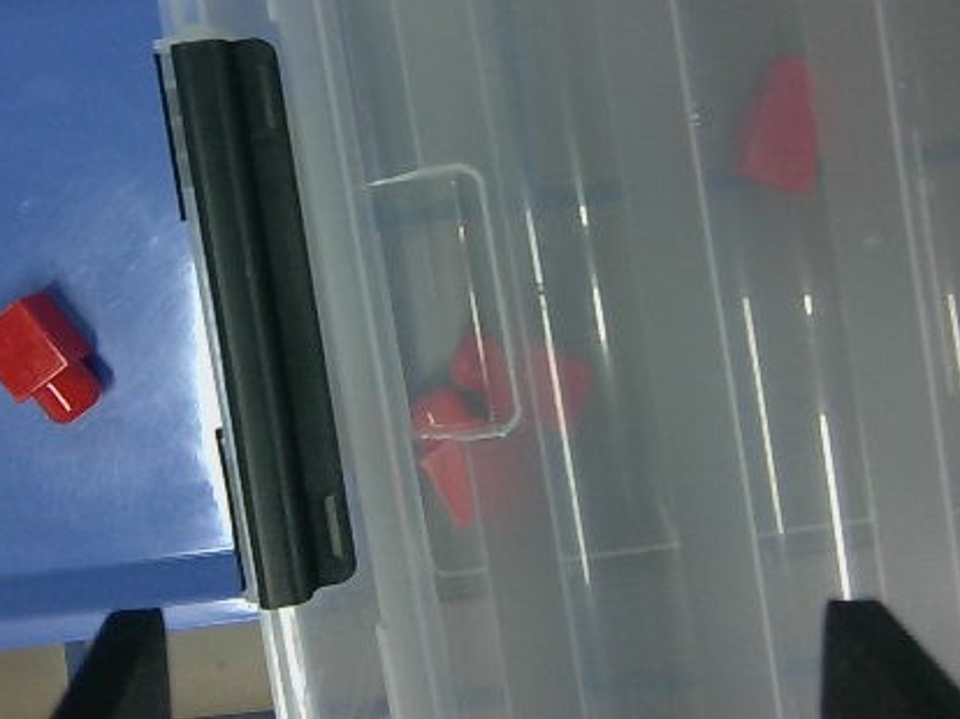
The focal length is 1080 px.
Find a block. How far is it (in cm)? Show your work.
Location: (33, 353)
Opposite edges: (3, 308), (84, 412)
Size in the image = sqrt((84 - 3)^2 + (412 - 308)^2) = 132 px
Real size ≈ 5.9 cm
Distance = focal length * real size / size in the image = 1080 * 5.9 / 132 = 48.3 cm
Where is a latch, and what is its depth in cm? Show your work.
Location: (256, 332)
Opposite edges: (212, 37), (304, 602)
Size in the image = sqrt((304 - 212)^2 + (602 - 37)^2) = 572 px
Real size ≈ 17.4 cm
Distance = focal length * real size / size in the image = 1080 * 17.4 / 572 = 32.9 cm
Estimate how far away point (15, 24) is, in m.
0.496
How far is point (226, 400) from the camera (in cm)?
32.9
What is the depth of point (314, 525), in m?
0.336
